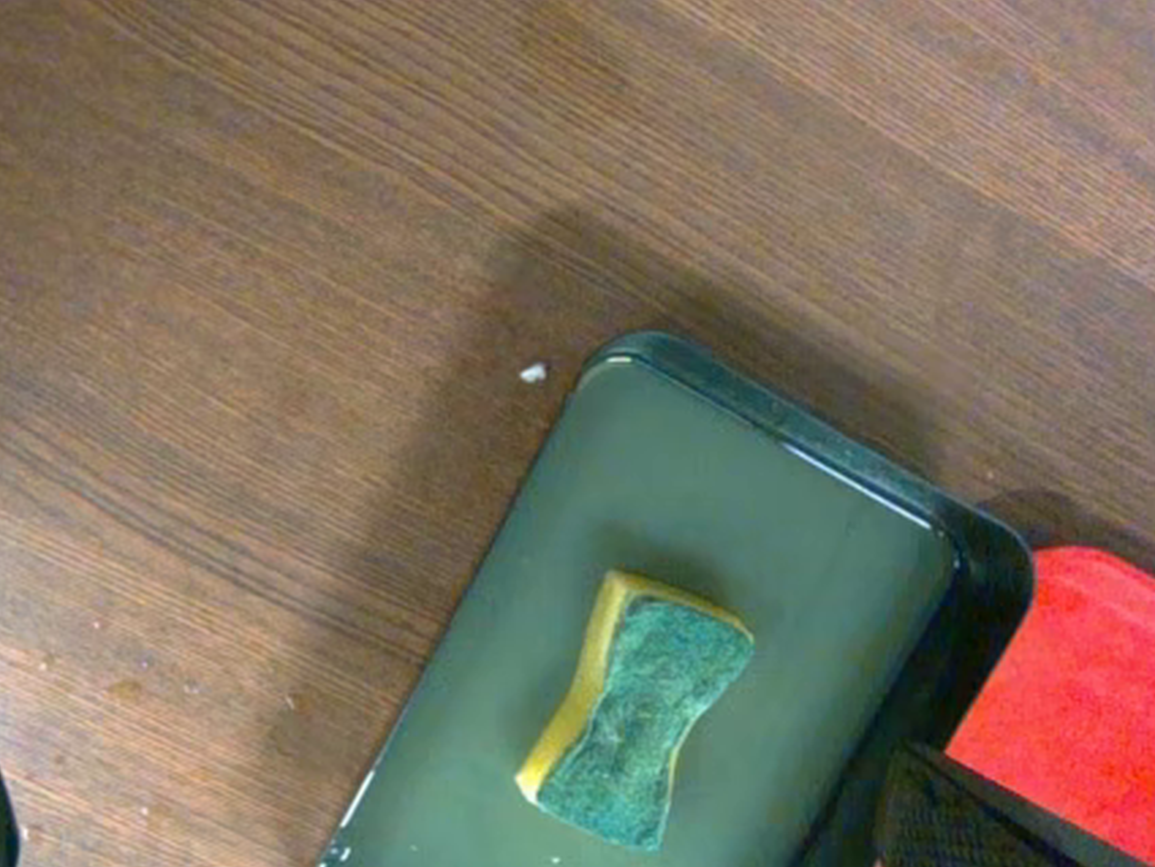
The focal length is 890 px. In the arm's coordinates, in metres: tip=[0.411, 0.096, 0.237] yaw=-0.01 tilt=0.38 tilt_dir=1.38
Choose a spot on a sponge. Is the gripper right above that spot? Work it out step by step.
Sponge: pixel (664, 659)
Spot straight below the gripper: (406, 523)
Error right in the image: about 0.094 m
Error up in the image: about -0.046 m
Image right, in the arm's axes = (cos(yaw), sin(yaw)) = (cos(-0.01), sin(-0.01)) = (1.000, -0.010)
Image up, in the arm's axes = (-sin(yaw), cos(yaw)) = (0.010, 1.000)
Move = error right * image right + error up * image up = 0.094 * (1.000, -0.010) + (-0.046) * (0.010, 1.000) = (0.094, -0.047) m
New position = tip + move = (0.411, 0.096) + (0.094, -0.047) = (0.505, 0.049) m
Length of the move = sqrt(0.094^2 + (-0.047)^2) = 0.105 m
Lined up (within 0.02 m)? 0.105 >= 0.02, so no
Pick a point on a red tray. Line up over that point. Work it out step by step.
Red tray: pixel (1142, 721)
Spot straight below the gripper: (406, 523)
Error right in the image: about 0.313 m
Error up in the image: about -0.084 m
Image right, in the arm's axes = (cos(yaw), sin(yaw)) = (cos(-0.01), sin(-0.01)) = (1.000, -0.010)
Image up, in the arm's axes = (-sin(yaw), cos(yaw)) = (0.010, 1.000)
Move = error right * image right + error up * image up = 0.313 * (1.000, -0.010) + (-0.084) * (0.010, 1.000) = (0.312, -0.087) m
New position = tip + move = (0.411, 0.096) + (0.312, -0.087) = (0.723, 0.009) m
Length of the move = sqrt(0.312^2 + (-0.087)^2) = 0.324 m
Already lined up (within 0.02 m)? 0.324 >= 0.02, so no
